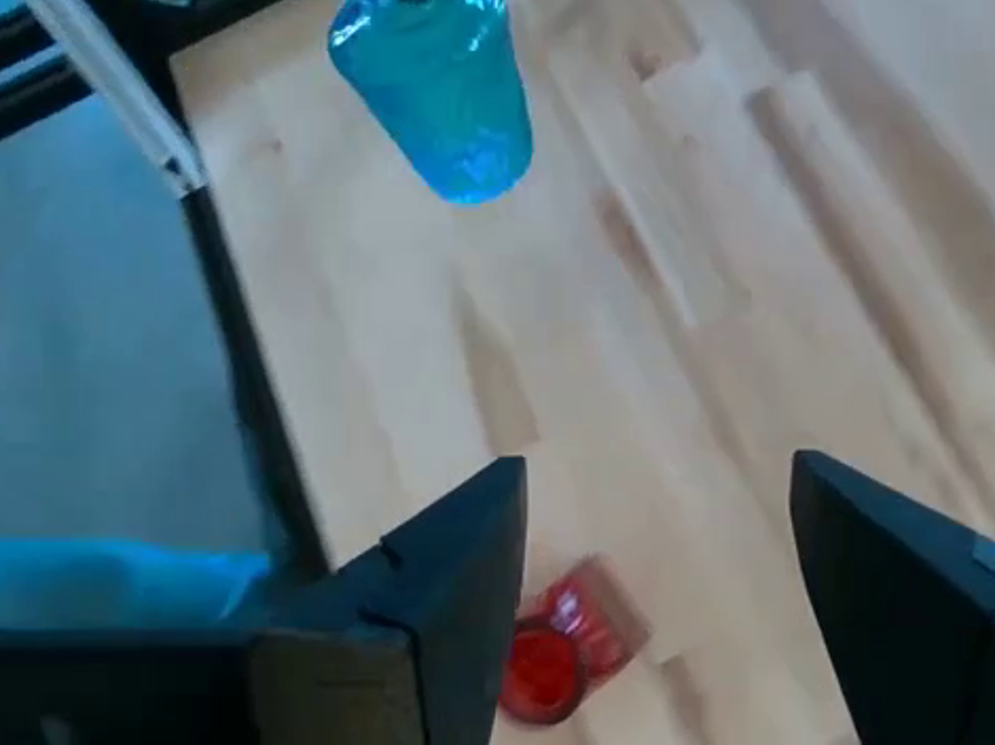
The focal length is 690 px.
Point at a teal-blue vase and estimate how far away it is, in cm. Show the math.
Position in the image: (420, 37)
Opposite edges: (368, 102), (517, 71)
Size in pixels = sqrt((517 - 368)^2 + (102 - 71)^2) = 152 px
Physical size: about 5.8 cm
Distance from the camera = focal length * physical size / size in pixels = 690 * 5.8 / 152 = 26.3 cm
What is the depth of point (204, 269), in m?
0.42
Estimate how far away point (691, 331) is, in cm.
37.4
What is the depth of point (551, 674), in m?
0.24
